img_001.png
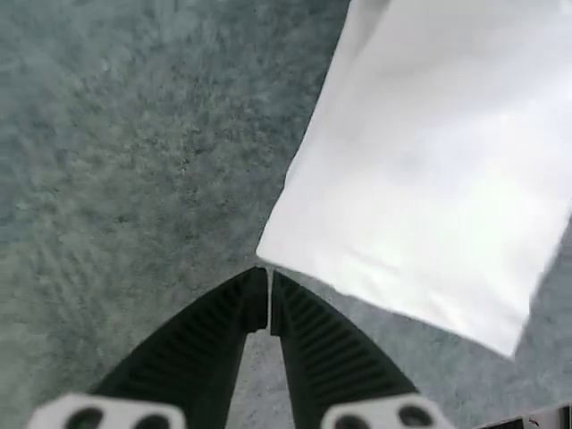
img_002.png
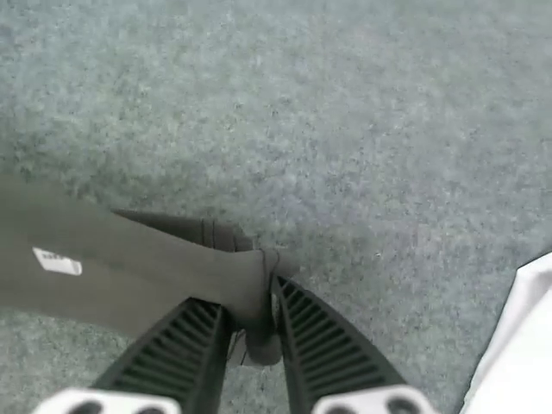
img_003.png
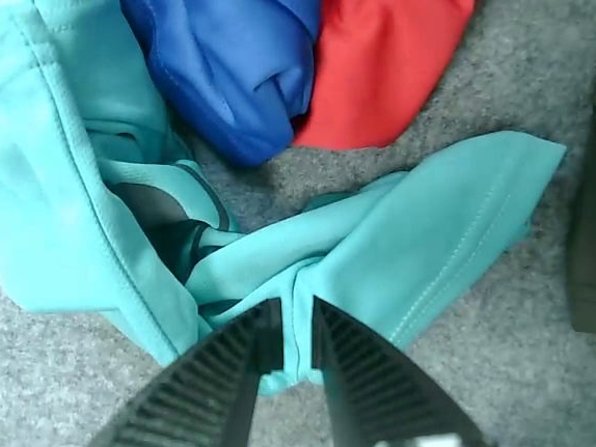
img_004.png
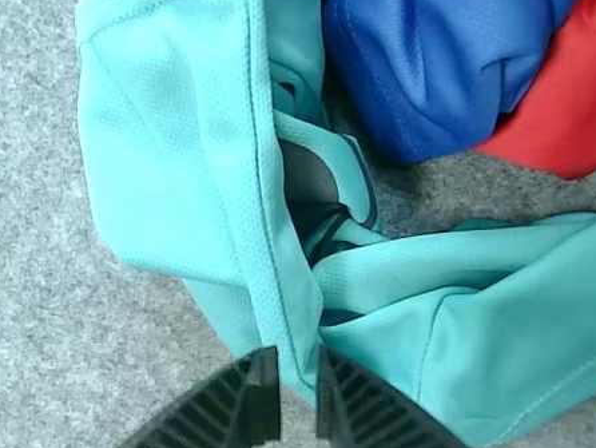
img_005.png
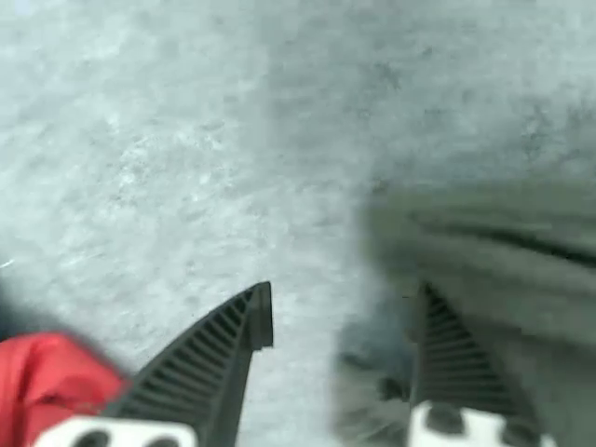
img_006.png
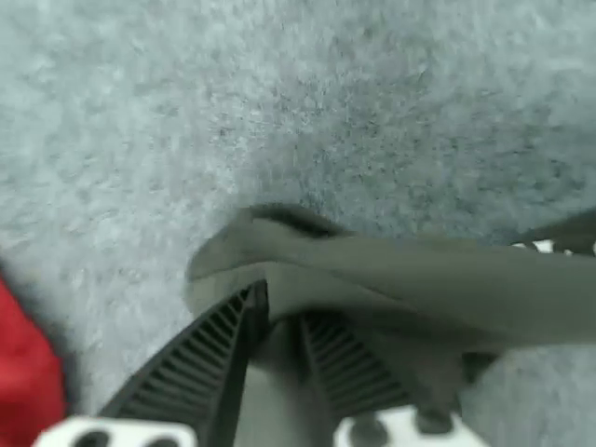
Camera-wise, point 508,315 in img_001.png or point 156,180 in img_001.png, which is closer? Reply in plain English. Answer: Point 156,180 in img_001.png is closer.
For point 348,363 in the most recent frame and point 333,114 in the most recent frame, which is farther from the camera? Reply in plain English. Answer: Farther: point 333,114 in the most recent frame
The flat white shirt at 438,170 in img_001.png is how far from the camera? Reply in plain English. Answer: The depth is 8.3 inches.
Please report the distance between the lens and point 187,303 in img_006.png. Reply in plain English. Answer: Depth: 7.7 inches.
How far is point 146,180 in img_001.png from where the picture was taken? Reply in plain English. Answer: Its depth is about 8.1 inches.
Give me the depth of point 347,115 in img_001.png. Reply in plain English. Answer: Close to 7.8 inches.
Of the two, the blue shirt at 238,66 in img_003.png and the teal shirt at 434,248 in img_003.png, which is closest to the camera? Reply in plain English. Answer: The blue shirt, it seems.
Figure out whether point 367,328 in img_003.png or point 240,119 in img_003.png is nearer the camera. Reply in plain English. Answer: Point 367,328 in img_003.png is the nearer one.
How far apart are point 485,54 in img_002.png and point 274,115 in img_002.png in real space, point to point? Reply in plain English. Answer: It's about 8.3 inches.
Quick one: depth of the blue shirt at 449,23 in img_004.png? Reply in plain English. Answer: I'd say 6.3 inches.
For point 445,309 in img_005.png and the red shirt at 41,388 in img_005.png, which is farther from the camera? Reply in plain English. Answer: The red shirt at 41,388 in img_005.png is further.
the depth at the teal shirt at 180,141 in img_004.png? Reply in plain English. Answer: Somewhere near 7.3 inches.
